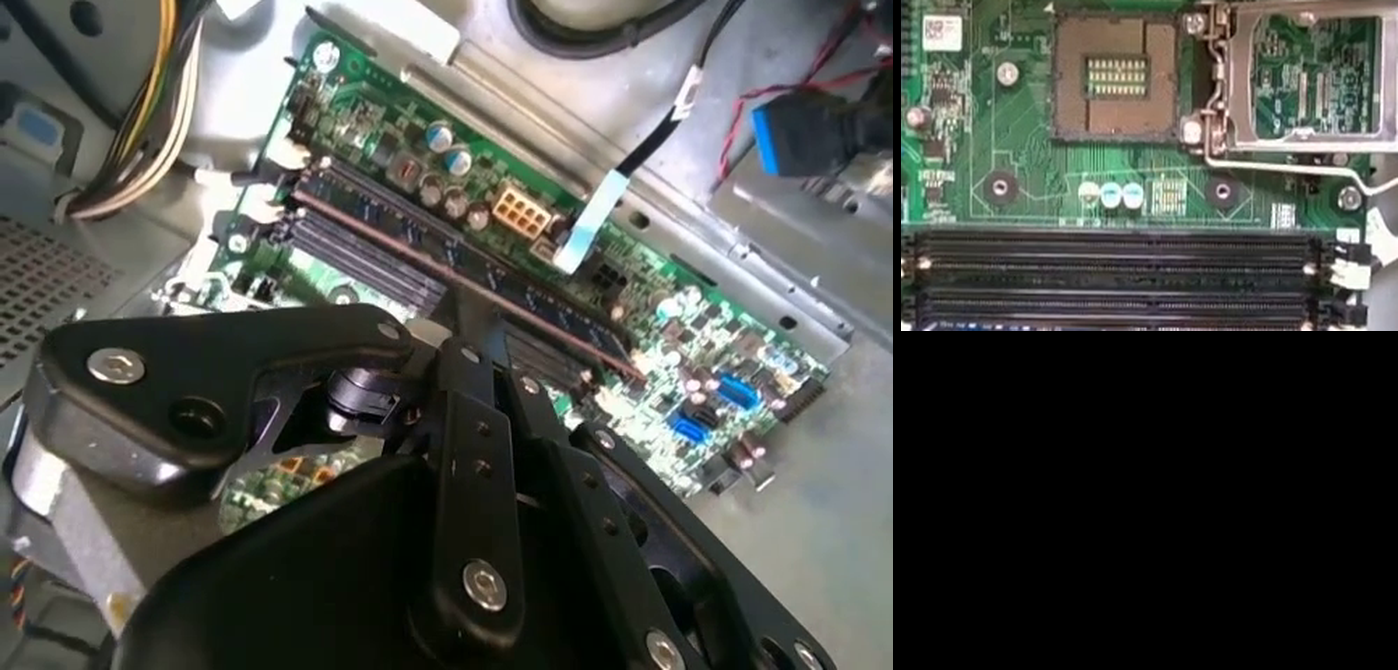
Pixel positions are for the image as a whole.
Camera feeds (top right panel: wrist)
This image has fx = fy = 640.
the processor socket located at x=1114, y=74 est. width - 0.04 m
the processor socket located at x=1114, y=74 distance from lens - 0.21 m
